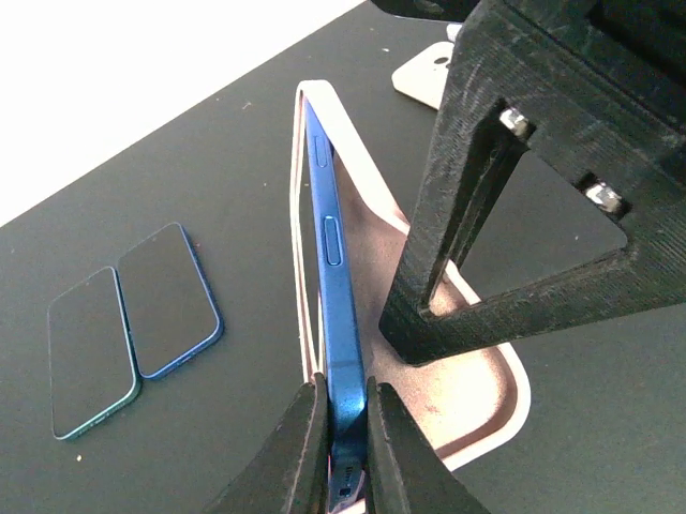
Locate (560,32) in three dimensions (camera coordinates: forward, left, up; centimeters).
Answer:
(6.9, -3.6, 3.8)

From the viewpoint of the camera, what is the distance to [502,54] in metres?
0.076

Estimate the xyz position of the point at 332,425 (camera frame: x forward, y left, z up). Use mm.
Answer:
(73, 2, -29)

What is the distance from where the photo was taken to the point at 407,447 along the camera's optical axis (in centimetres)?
6.6

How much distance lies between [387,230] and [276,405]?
0.630ft

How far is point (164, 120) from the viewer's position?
55.2cm

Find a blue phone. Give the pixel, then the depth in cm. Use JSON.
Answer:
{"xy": [327, 258], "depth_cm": 10.7}

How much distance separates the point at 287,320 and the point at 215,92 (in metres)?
0.387

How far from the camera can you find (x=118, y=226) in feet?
1.458

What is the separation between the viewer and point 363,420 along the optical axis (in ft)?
0.258

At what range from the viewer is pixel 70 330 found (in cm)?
36.0

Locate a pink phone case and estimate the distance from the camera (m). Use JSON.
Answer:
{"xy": [472, 387], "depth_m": 0.110}

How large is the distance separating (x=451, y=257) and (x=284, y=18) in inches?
21.80

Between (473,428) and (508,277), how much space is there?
18.4 centimetres

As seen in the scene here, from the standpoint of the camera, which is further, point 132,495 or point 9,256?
point 9,256

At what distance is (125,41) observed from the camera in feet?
1.567

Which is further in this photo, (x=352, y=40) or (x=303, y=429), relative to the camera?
(x=352, y=40)

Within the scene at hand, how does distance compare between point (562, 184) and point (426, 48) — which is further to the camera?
point (426, 48)

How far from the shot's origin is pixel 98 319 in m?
0.357
